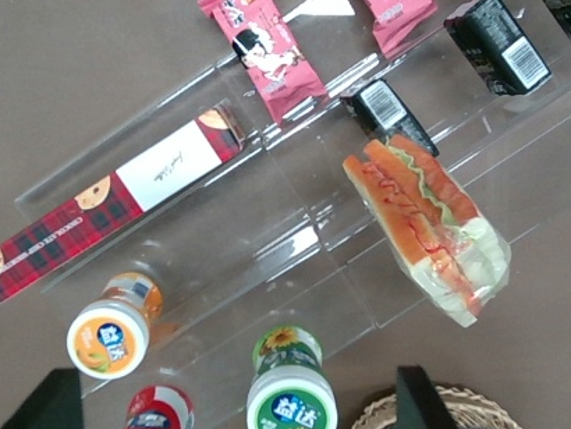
Which is nearest the camera out of the sandwich located at (428, 227) and the surface at (128, 142)? -> the sandwich located at (428, 227)
Could you figure out which of the surface at (270, 372) and the surface at (418, 309) is farther away? -> the surface at (418, 309)
I need to know: is the surface at (426, 63) over 70 centimeters from the camera? -> no
what is distance of the surface at (447, 188) to the camera -> 30.2 centimeters
Depth estimate for the surface at (560, 399), please. -> 58.5 centimeters
Distance of the surface at (447, 188) relative to the sandwich located at (428, 227)? -> 2.6 centimeters
How far is it from the surface at (270, 372) over to the surface at (128, 142)? -> 28.4 centimeters
